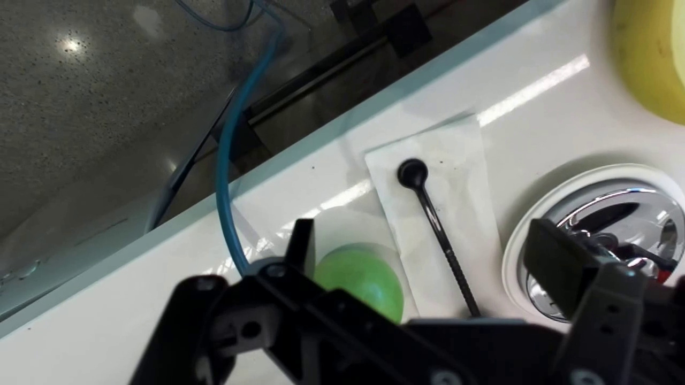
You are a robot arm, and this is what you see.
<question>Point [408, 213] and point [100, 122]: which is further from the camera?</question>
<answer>point [100, 122]</answer>
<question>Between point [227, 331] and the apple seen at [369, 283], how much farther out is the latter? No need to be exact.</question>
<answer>Just about 6 inches.</answer>
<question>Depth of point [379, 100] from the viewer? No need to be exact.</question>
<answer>It's about 10 inches away.</answer>
